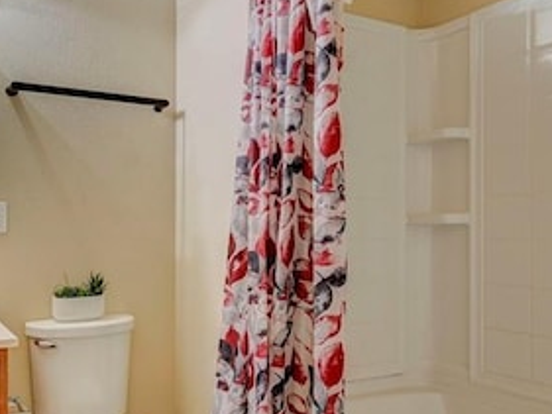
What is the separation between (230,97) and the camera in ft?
6.51

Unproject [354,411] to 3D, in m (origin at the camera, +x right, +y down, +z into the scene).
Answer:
(0.28, 0.81, 2.09)

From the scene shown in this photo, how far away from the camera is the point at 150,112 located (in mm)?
2205

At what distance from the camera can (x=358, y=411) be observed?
2.09 m

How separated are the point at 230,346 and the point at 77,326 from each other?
0.58 m

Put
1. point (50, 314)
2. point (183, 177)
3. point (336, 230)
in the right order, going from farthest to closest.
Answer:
point (183, 177) > point (50, 314) > point (336, 230)

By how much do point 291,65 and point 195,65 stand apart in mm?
715

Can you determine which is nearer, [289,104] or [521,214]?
[289,104]

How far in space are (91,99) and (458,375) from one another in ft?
6.39

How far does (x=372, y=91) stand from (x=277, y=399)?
4.62 feet

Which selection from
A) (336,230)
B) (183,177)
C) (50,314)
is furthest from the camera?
(183,177)

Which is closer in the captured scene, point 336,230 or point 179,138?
point 336,230

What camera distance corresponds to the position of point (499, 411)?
2.20m

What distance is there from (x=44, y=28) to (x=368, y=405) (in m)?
1.99

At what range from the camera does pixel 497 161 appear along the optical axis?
7.76 feet

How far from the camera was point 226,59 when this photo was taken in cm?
201

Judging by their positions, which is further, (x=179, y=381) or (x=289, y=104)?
(x=179, y=381)

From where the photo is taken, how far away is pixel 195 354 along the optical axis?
2083 millimetres

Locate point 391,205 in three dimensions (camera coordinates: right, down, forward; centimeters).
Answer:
(46, 0, 242)

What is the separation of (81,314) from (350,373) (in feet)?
3.82

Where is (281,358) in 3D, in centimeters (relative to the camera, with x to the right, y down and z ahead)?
(0, 47, 160)

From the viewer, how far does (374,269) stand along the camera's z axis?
2.36m

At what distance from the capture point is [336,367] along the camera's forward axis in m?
1.47
